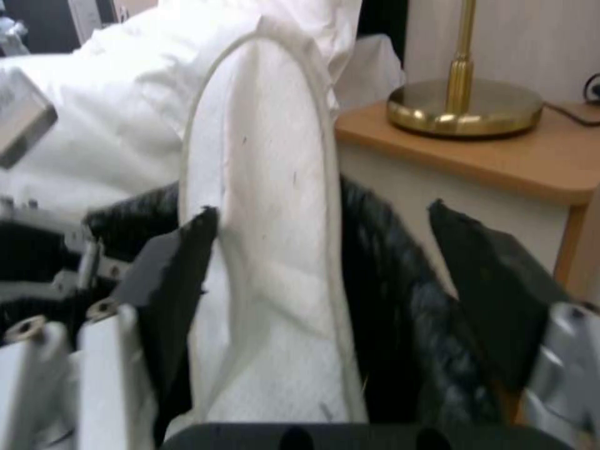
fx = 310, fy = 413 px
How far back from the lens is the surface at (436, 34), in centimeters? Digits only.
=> 76.5
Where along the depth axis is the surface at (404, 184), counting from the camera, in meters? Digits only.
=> 0.464
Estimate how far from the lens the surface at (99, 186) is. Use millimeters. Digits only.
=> 393
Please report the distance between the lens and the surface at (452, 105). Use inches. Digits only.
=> 18.3
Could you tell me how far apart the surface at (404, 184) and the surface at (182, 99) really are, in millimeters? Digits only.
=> 341
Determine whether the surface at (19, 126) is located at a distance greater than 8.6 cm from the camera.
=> yes
